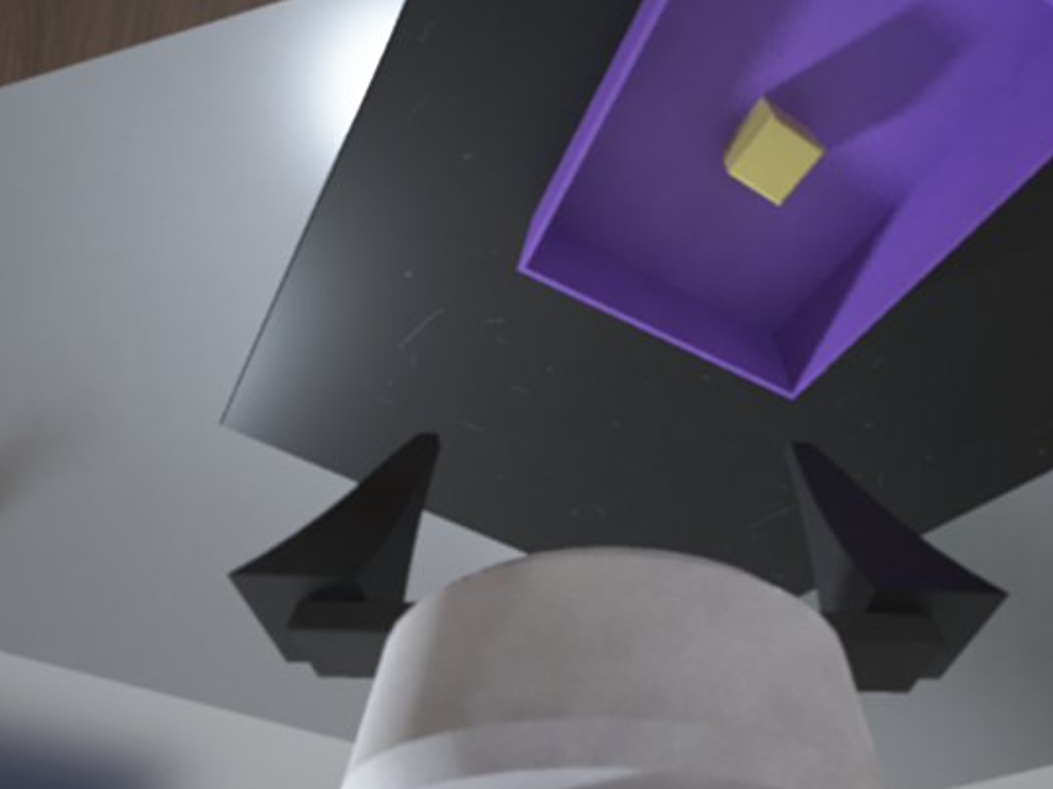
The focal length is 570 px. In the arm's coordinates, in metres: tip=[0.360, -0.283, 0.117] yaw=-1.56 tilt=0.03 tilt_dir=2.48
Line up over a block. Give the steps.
Block: pixel (772, 150)
Where the gripper would land: (621, 168)
Offset right in the picture ≈ 0.069 m
Offset up in the picture ≈ 0.023 m
Picture right, in the arm's axes = (cos(yaw), sin(yaw)) = (cos(-1.56), sin(-1.56)) = (0.011, -1.000)
Picture up, in the arm's axes = (-sin(yaw), cos(yaw)) = (1.000, 0.011)
Move = offset right × picture right + offset up × picture up = 0.069 × (0.011, -1.000) + 0.023 × (1.000, 0.011) = (0.024, -0.069) m
Goal = tip + move = (0.360, -0.283) + (0.024, -0.069) = (0.384, -0.352) m
Length of the move = √(0.024² + (-0.069)²) = 0.073 m
Already lined up (within 0.02 m)? 0.073 ≥ 0.02, so no
